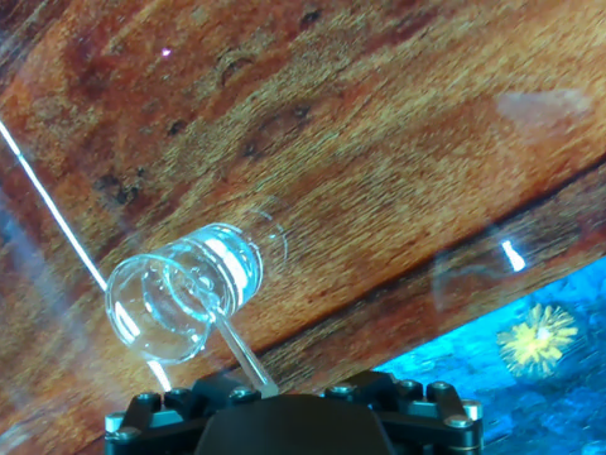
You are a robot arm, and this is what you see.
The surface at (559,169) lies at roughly 16 in from the camera.
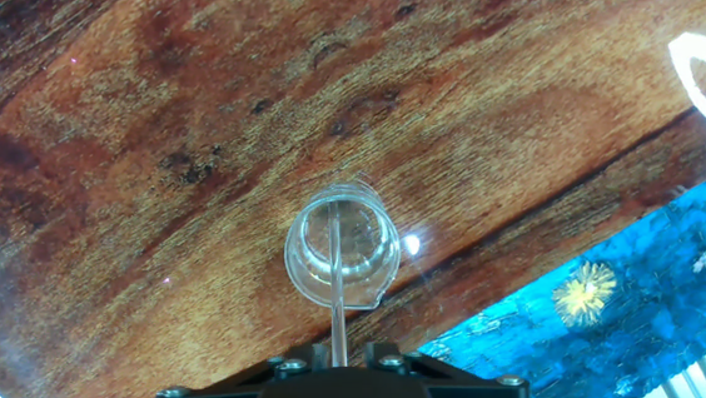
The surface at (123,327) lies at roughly 21 in from the camera.
